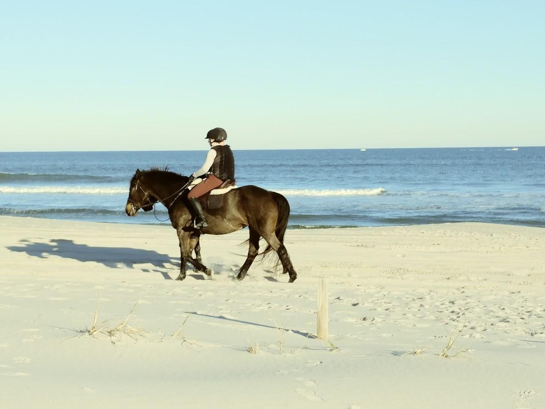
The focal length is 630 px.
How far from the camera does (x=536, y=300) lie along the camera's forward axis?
879cm

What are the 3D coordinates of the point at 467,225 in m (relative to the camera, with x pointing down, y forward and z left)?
(0.67, 20.06, -6.21)

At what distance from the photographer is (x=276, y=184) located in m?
50.2

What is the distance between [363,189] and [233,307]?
33.0m

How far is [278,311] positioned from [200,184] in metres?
3.12

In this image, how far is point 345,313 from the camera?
7.90 meters

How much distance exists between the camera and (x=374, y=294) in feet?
30.3

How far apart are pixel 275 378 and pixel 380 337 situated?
2.00m

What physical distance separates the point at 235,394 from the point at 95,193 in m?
35.2

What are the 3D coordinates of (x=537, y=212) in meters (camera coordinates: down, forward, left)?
(0.36, 26.72, -11.29)

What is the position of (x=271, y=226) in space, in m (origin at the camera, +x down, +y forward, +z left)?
(0.36, 10.33, 0.02)

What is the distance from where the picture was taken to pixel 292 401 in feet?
14.5

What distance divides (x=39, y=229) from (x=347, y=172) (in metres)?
50.1

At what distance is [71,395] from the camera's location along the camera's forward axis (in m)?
4.49

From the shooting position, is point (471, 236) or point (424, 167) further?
point (424, 167)

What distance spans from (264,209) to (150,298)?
97.1 inches

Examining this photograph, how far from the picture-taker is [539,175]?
179 ft

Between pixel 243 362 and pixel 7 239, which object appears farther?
pixel 7 239

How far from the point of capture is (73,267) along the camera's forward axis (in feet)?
39.1

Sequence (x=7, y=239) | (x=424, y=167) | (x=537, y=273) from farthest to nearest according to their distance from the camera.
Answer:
1. (x=424, y=167)
2. (x=7, y=239)
3. (x=537, y=273)

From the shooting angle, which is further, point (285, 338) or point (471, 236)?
point (471, 236)

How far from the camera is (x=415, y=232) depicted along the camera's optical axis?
18.2m

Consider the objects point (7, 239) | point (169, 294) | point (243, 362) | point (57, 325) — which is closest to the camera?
point (243, 362)
